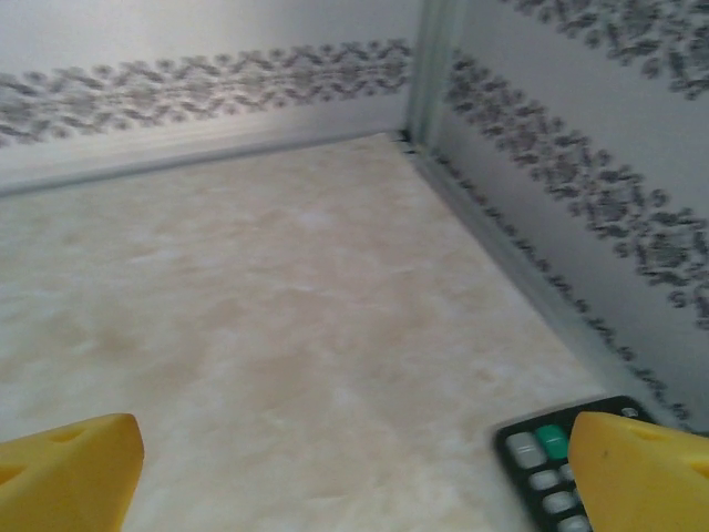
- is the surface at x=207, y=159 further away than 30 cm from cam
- yes
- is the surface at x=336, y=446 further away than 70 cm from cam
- no
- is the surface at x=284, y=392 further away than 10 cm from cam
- yes
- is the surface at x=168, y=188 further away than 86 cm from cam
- no
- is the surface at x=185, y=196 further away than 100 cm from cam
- no
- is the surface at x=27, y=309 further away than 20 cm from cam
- yes
